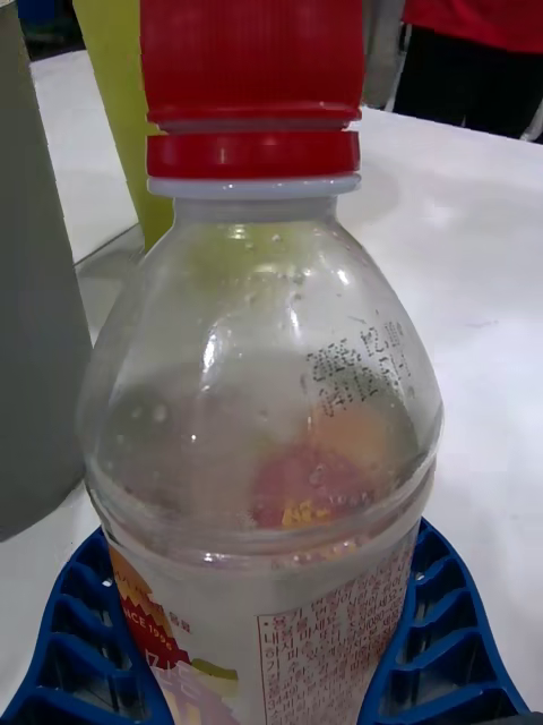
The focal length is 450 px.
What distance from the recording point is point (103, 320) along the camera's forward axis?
0.367 m

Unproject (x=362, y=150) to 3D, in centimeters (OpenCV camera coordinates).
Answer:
(13.0, -30.1, 62.0)

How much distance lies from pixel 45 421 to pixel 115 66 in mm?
235

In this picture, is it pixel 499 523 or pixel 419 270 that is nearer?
pixel 499 523

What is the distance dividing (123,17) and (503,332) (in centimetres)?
35.3

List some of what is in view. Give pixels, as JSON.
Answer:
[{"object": "bottle", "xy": [266, 453]}]

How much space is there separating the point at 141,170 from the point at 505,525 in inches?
13.78

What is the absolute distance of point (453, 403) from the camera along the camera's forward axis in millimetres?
320

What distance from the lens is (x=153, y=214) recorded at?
370mm

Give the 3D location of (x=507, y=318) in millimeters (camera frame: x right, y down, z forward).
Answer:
(207, -40, 386)

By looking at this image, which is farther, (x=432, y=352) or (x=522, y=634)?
(x=432, y=352)

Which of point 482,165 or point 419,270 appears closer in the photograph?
point 419,270

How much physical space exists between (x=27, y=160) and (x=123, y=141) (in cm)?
20.0

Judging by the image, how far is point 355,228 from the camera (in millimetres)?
479

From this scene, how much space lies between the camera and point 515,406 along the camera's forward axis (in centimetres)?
32.0

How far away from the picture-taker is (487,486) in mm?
276

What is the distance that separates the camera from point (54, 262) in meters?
0.191

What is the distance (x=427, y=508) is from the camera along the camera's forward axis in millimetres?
265
